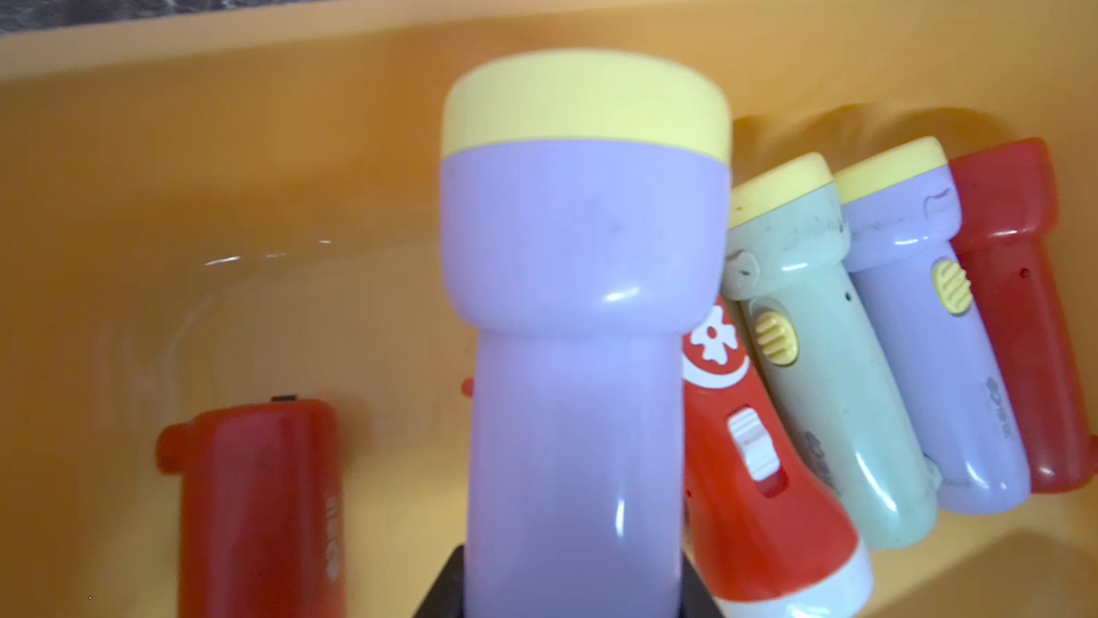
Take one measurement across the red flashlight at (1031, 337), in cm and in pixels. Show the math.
Actual size ≈ 11.5 cm
Opposite edges: (989, 149), (1066, 490)
Apparent size = √((1066 - 989)² + (490 - 149)²) = 350 px
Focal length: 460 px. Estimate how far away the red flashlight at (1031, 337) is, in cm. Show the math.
Distance from the camera = focal length × actual size / apparent size = 460 × 11.5 / 350 = 15.1 cm
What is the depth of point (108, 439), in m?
0.129
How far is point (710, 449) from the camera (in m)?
0.130
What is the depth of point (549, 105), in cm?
6.6
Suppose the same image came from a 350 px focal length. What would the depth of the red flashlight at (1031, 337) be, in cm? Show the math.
Distance from the camera = focal length × actual size / apparent size = 350 × 11.5 / 350 = 11.5 cm
